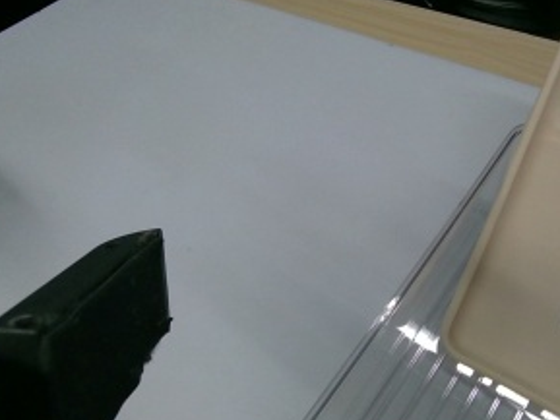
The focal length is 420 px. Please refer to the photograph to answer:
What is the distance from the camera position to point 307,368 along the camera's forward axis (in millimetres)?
213

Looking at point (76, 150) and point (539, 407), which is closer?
point (539, 407)

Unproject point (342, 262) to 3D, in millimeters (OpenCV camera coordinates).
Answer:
(36, 30, 243)

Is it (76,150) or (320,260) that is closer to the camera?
(320,260)

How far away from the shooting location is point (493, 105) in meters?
0.282

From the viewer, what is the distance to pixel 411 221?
24.6 cm

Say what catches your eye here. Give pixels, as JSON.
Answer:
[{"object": "clear ribbed plastic tray", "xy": [417, 388]}]

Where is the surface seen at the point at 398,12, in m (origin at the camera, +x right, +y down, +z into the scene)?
(0.109, -0.181, 0.376)

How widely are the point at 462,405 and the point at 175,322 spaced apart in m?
0.158

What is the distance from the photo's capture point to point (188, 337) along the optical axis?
23.9cm

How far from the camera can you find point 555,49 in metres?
0.305

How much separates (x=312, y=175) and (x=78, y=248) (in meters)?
0.165

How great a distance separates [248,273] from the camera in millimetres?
253

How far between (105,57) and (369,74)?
268 mm

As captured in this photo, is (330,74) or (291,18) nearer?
(330,74)

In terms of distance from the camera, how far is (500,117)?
0.902 feet

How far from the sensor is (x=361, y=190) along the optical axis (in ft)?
0.879

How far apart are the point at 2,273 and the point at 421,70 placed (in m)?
0.332
